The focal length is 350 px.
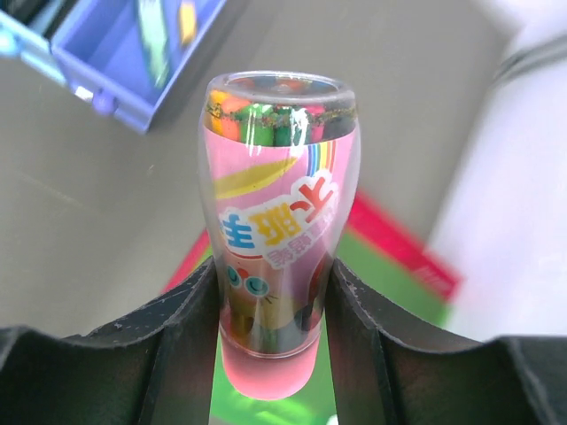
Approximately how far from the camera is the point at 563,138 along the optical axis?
17.33 inches

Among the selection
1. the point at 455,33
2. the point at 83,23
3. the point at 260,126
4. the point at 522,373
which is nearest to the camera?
the point at 522,373

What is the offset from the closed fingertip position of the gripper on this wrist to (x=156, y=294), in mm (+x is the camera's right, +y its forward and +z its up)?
(-118, 181, -55)

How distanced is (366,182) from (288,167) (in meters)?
0.352

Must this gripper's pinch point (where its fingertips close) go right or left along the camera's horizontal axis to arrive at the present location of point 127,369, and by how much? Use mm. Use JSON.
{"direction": "left", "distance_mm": 20}

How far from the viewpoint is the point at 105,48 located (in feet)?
1.006

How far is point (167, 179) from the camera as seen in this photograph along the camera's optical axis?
1.099ft

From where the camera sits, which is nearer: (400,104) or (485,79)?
(400,104)

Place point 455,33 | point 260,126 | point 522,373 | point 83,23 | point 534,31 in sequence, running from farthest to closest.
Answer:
1. point 534,31
2. point 455,33
3. point 83,23
4. point 260,126
5. point 522,373

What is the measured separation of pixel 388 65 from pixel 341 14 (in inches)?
3.33

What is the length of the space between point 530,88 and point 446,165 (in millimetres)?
204

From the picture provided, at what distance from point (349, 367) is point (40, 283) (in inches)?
11.92

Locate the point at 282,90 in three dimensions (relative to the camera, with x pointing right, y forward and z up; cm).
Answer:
(0.0, 9.4, 3.4)

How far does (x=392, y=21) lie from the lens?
0.439 meters

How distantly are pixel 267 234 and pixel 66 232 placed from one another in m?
0.278

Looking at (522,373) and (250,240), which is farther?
(250,240)

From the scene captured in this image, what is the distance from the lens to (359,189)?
41.8 centimetres

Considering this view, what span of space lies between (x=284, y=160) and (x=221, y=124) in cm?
1.9

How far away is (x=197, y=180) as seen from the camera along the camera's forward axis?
0.345 meters

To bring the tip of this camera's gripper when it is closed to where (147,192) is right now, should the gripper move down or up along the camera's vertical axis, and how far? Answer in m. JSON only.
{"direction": "up", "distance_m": 0.042}

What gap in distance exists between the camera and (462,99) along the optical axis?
1.594 ft

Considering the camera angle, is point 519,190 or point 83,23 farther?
point 519,190

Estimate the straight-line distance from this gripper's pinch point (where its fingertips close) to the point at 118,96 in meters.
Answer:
0.194

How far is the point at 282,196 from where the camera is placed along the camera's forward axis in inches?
3.49

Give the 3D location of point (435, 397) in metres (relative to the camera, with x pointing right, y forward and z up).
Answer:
(0.022, 0.051, -0.027)

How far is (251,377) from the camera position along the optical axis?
0.133 m

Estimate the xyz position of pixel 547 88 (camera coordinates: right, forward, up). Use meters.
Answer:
(0.383, 0.498, 0.184)
